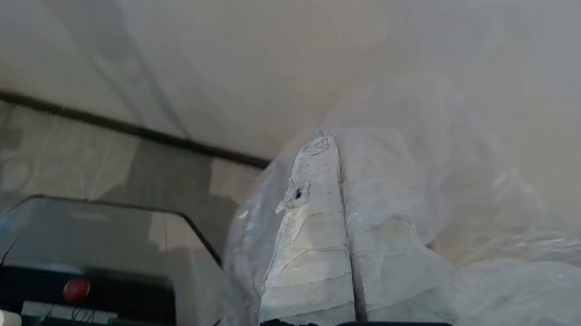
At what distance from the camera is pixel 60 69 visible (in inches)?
28.62

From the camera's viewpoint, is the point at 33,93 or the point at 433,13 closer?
the point at 433,13

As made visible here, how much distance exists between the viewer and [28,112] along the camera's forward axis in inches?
37.40

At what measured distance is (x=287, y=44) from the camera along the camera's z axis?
46.1 centimetres

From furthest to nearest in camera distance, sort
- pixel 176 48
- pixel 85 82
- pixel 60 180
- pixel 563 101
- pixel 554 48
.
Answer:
pixel 60 180 > pixel 85 82 > pixel 176 48 > pixel 563 101 > pixel 554 48

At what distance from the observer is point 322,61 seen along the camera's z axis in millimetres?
470

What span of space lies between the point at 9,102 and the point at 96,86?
402 mm

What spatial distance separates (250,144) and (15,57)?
1.599ft

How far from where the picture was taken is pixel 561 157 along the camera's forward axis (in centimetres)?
49.6

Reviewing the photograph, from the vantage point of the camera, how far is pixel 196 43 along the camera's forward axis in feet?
1.690

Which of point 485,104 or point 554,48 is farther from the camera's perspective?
point 485,104

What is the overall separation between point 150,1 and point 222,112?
0.808 ft

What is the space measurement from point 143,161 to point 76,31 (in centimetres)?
36.0

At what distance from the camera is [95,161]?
88.5 cm

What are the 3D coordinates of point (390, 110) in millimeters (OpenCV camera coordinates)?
(142, -75, 515)

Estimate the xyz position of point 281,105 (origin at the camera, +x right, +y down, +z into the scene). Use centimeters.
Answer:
(-1.4, -9.4, 59.3)

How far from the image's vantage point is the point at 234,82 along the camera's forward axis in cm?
57.5

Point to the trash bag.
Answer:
(485, 282)
